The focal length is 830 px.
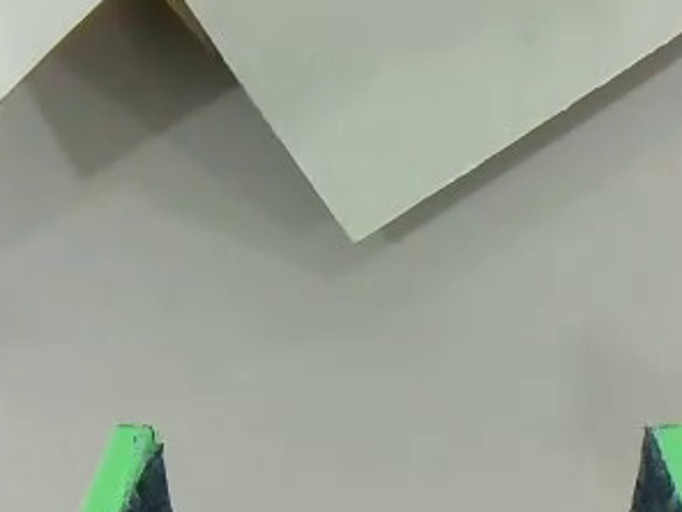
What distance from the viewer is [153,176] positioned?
38.0cm

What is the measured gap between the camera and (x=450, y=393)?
0.36 meters

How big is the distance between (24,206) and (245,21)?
0.16 metres

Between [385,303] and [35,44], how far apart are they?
0.18 metres

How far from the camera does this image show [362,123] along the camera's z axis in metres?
0.32

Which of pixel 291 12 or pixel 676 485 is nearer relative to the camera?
pixel 676 485

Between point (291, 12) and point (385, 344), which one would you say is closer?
point (291, 12)

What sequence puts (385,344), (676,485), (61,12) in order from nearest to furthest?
(676,485) → (61,12) → (385,344)

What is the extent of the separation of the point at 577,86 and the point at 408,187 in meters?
0.08

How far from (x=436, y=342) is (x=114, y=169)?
0.557 ft

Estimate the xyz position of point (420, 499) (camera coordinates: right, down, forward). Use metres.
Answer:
(0.035, 0.110, 0.364)

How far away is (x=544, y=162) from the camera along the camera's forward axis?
14.33 inches

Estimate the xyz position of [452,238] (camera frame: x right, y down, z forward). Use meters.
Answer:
(0.049, -0.008, 0.367)

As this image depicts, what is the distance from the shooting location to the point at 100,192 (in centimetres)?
38.2

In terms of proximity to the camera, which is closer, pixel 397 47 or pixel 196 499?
pixel 397 47

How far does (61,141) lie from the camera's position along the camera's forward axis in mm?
385

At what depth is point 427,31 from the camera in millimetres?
308

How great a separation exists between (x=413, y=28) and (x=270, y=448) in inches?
7.65

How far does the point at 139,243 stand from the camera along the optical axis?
38.0 cm

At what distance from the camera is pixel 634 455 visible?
0.35m

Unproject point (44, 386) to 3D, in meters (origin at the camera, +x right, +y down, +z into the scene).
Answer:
(-0.143, 0.062, 0.382)

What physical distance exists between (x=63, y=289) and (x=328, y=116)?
160 millimetres

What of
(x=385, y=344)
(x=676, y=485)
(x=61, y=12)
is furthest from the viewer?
(x=385, y=344)
